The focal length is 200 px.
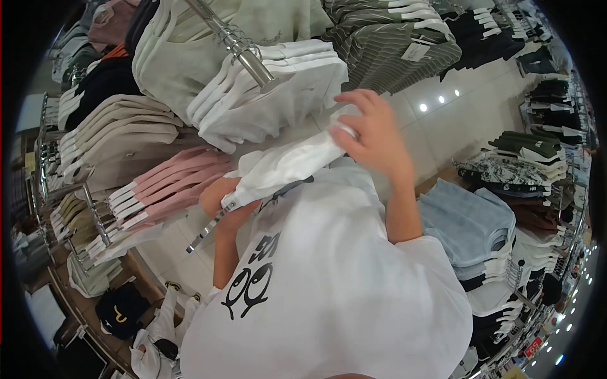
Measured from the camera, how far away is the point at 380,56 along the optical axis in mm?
529

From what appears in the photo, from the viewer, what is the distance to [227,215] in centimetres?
29.7

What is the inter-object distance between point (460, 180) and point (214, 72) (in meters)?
1.567

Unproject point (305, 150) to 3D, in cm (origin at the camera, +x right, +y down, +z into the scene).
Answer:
(-0.4, -6.9, 28.3)

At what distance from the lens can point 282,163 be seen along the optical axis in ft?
0.914

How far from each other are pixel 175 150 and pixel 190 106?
0.327 metres

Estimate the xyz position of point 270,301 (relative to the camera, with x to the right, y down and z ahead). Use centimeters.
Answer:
(-4.0, 11.2, 18.6)

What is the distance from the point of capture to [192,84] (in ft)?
1.582

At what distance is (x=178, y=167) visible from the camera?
0.525 m

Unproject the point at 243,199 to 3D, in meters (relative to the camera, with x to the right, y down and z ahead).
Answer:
(-0.090, 0.004, 0.260)

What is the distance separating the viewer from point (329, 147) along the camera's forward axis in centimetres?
28.4

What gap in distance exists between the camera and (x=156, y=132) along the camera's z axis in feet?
1.549

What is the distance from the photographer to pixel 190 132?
74.0 cm

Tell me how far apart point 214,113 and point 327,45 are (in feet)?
1.149

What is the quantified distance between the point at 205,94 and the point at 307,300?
1.646ft

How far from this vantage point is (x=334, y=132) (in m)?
0.270
